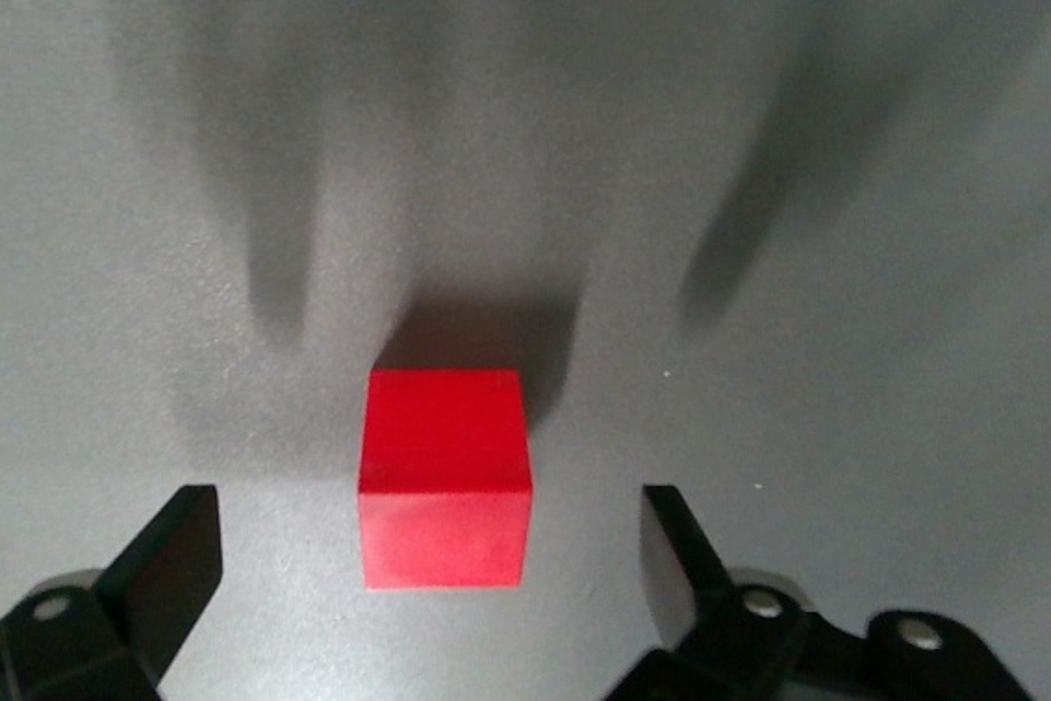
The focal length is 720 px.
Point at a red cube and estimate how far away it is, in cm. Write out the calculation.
Location: (443, 468)
Edge pixels: (445, 371), (445, 586)
Span in pixels = 586 - 371 = 215 px
Physical span ~ 4.7 cm
Distance from the camera = focal length * physical span / span in pixels = 720 * 4.7 / 215 = 15.7 cm
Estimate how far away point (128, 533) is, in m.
0.207
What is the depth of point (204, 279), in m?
0.155
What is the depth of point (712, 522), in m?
0.211
